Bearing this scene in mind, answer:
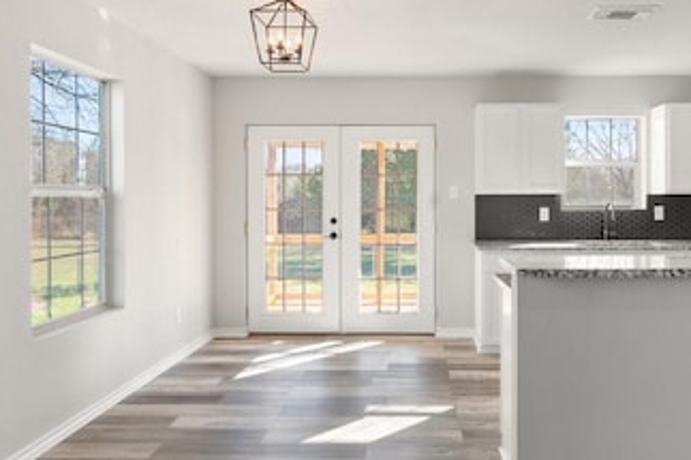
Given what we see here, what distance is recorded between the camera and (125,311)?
4722 mm

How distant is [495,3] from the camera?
3.97 metres

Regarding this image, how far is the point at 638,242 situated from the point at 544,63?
5.71ft

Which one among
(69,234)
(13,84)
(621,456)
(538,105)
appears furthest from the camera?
(538,105)

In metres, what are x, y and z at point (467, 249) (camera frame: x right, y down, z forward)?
(1.10, 0.17, 6.44)

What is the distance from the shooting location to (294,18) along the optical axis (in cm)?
441

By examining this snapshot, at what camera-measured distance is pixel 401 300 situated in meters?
6.57

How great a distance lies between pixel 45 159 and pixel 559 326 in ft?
9.33

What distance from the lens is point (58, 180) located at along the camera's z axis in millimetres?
4167

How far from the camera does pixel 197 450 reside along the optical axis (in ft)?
12.1

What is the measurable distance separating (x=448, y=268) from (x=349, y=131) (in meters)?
1.50

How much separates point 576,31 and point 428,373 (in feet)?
8.32

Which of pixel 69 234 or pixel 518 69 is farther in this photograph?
pixel 518 69

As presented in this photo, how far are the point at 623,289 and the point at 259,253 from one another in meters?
4.40

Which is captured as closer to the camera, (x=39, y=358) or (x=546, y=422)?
(x=546, y=422)

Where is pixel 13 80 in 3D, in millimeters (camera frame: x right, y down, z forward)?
(-1503, -689, 3488)

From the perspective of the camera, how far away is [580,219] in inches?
248

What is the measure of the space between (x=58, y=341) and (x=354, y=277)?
308 centimetres

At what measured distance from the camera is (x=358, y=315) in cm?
661

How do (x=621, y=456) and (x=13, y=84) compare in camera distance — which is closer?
(x=621, y=456)

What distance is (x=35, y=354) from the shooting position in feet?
12.1

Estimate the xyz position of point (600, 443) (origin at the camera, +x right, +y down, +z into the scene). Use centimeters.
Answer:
(95, 79, 263)

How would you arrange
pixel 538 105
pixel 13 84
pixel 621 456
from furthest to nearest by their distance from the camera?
pixel 538 105 → pixel 13 84 → pixel 621 456
